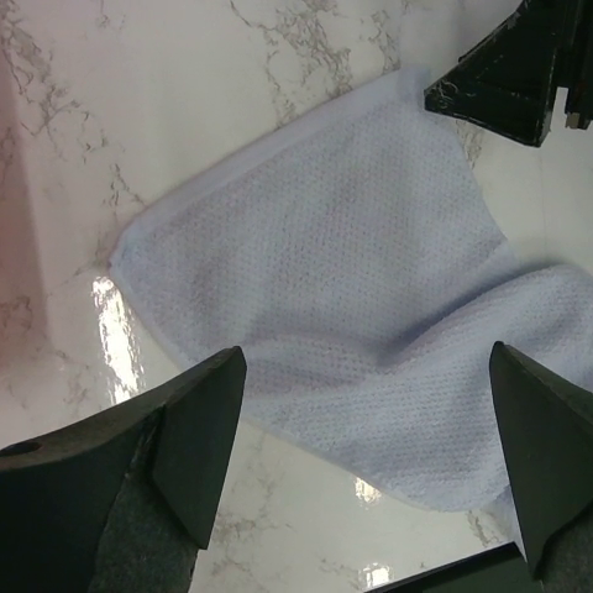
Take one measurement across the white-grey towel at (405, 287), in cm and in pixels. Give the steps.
Real size ≈ 21.5 cm
Opposite edges: (252, 419), (490, 216)
Size in the image = sqrt((490 - 252)^2 + (419 - 216)^2) = 313 px
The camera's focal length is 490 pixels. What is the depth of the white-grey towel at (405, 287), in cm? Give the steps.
Depth = focal length * real size / size in the image = 490 * 21.5 / 313 = 33.7 cm
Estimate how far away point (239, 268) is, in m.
0.29
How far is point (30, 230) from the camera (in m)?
0.26
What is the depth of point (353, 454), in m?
0.33
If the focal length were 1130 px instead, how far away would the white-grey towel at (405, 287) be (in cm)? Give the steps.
Depth = focal length * real size / size in the image = 1130 * 21.5 / 313 = 77.6 cm
